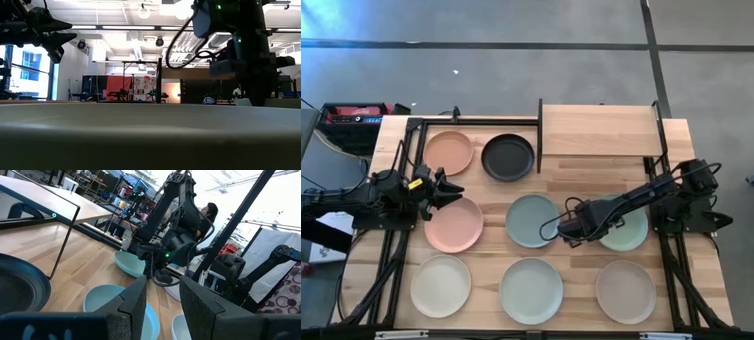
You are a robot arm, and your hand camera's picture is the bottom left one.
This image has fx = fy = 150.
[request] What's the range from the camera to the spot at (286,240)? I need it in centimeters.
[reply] approximately 179.5 cm
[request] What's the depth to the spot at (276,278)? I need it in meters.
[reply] approximately 1.671 m
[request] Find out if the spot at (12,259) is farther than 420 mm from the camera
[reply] no
